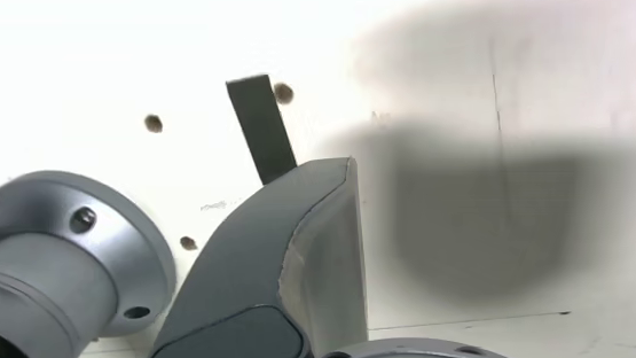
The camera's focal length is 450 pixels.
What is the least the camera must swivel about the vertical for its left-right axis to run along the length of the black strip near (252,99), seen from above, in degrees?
74
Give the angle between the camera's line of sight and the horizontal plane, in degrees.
62
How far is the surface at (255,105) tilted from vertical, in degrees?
90
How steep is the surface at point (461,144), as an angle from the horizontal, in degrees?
0
